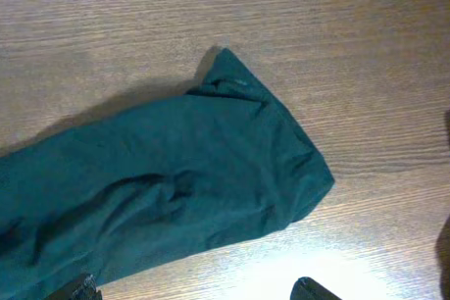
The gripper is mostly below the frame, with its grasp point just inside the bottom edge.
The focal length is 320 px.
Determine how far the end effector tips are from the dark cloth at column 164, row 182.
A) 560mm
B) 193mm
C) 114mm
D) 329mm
B)
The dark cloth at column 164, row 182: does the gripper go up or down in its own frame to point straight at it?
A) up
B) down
B)
